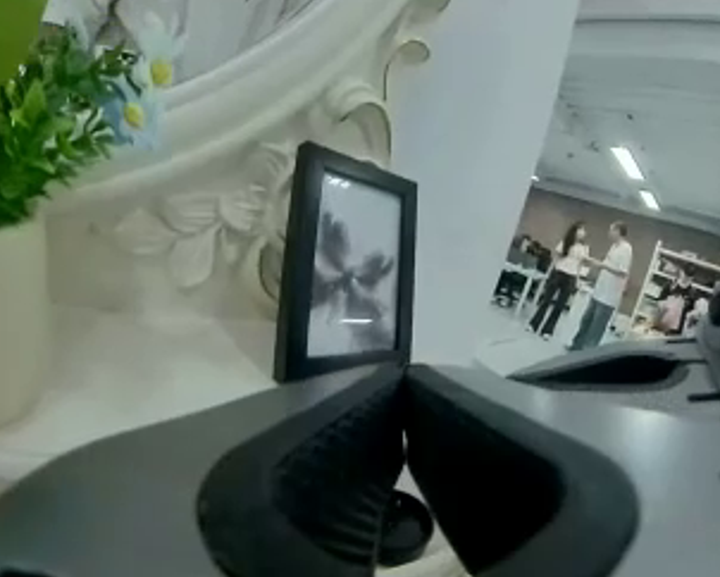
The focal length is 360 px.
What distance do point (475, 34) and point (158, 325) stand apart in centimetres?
42.4

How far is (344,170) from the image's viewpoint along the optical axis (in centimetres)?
24.8

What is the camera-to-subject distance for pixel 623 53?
1.764 metres

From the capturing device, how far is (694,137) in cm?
273.0

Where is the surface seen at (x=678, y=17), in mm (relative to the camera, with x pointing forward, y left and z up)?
(1379, -2130, 1653)

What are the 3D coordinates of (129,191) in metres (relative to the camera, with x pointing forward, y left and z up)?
(0.191, 0.136, 0.049)

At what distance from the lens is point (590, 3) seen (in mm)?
1795

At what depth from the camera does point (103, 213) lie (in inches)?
7.59

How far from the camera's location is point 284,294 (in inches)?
9.02

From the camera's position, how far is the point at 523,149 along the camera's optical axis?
51.0 cm

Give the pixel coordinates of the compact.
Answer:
(408, 528)

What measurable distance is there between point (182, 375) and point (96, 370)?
0.047 metres

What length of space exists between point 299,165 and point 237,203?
2.04 inches

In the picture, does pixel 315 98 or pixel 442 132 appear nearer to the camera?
pixel 315 98

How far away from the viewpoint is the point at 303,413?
3.41 inches

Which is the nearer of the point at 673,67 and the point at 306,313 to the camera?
the point at 306,313

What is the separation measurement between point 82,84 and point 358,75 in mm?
204

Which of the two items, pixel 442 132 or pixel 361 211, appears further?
pixel 442 132
